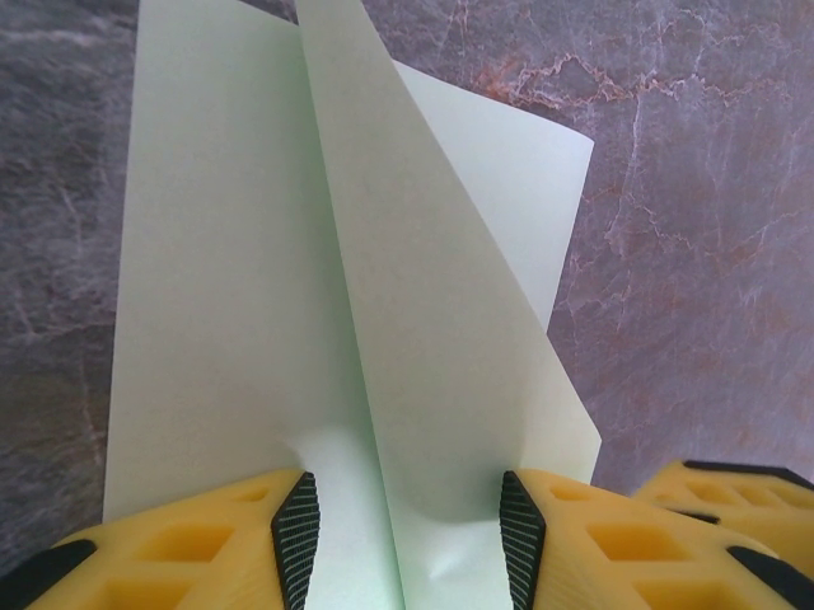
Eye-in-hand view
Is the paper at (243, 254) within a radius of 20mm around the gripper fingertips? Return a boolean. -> false
